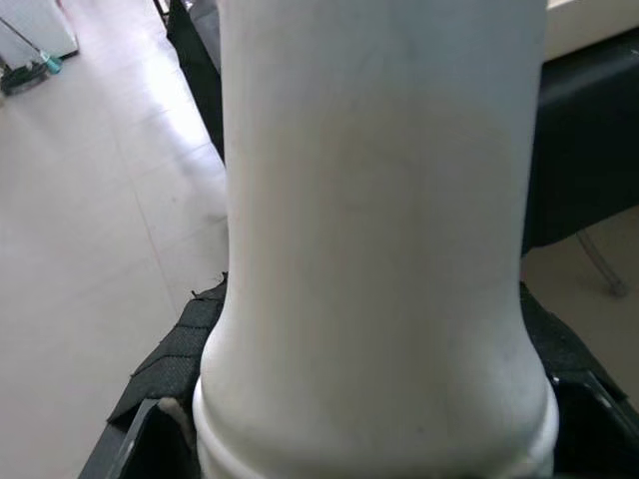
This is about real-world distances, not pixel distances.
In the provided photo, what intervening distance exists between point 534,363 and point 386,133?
45mm

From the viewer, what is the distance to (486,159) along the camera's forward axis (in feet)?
0.178

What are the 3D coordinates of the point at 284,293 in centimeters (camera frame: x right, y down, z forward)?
(-0.6, 0.8, 6.0)

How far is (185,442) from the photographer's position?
6.3 centimetres

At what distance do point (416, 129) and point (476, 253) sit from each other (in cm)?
2.0

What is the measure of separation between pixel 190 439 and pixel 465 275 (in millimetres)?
50

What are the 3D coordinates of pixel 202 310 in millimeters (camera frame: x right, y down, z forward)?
(-24, 14, 80)

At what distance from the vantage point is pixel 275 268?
60mm

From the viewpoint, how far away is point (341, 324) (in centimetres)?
5.7

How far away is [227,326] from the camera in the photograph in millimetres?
66

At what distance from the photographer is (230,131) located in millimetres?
64

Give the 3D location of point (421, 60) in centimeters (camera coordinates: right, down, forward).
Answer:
(1.2, -2.2, 4.9)

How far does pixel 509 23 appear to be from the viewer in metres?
0.051

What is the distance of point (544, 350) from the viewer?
0.069 metres

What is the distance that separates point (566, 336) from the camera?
0.071 meters

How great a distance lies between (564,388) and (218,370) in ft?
0.182

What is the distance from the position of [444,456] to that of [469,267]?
2.6 cm
